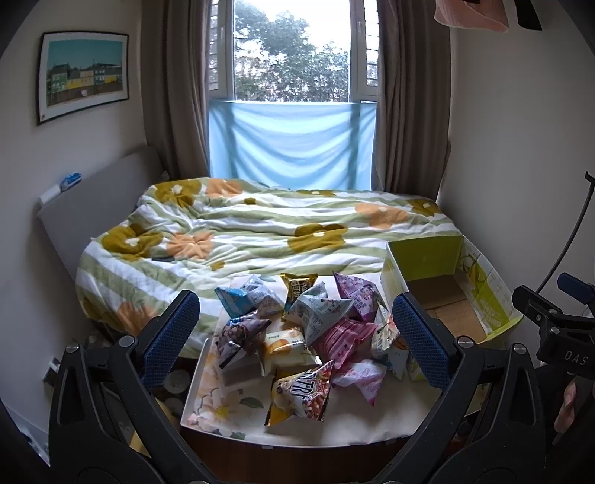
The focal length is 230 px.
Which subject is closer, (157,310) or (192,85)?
(157,310)

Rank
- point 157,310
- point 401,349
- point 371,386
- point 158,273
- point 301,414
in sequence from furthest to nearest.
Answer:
point 158,273
point 157,310
point 401,349
point 371,386
point 301,414

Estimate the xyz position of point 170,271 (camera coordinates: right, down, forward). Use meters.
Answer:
(-0.534, 0.184, 0.852)

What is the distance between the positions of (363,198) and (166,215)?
3.856 feet

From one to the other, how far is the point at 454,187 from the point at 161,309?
1.78 meters

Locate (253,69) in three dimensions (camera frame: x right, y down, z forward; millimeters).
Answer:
(-318, -1161, 1367)

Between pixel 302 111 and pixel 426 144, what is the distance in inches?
36.78

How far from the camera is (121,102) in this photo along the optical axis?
1025 millimetres

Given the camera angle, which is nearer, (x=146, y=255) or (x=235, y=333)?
(x=235, y=333)

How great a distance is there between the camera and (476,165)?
3.356ft

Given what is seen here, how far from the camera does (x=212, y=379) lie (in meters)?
0.35

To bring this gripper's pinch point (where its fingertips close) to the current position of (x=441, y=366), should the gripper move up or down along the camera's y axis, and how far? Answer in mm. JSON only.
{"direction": "down", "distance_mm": 18}

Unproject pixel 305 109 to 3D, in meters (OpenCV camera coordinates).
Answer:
(0.056, -0.860, 1.510)

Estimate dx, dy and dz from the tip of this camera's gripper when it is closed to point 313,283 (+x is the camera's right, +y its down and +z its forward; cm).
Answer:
(3.7, 9.1, 38.4)

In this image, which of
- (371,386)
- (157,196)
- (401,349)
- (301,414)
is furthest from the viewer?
(157,196)

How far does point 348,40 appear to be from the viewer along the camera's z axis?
1.23 meters

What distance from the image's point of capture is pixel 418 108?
4.219ft

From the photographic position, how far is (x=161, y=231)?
1.01m

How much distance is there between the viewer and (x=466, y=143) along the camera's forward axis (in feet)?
3.58

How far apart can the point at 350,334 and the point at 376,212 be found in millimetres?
910

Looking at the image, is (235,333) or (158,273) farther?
(158,273)

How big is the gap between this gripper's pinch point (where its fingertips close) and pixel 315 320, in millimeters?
301

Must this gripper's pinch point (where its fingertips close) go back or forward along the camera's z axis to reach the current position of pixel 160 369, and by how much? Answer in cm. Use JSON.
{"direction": "back", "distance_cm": 6.3}

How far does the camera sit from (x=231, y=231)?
113.7cm

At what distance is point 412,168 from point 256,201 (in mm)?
1152

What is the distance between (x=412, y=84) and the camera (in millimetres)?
1164

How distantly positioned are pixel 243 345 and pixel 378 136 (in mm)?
1473
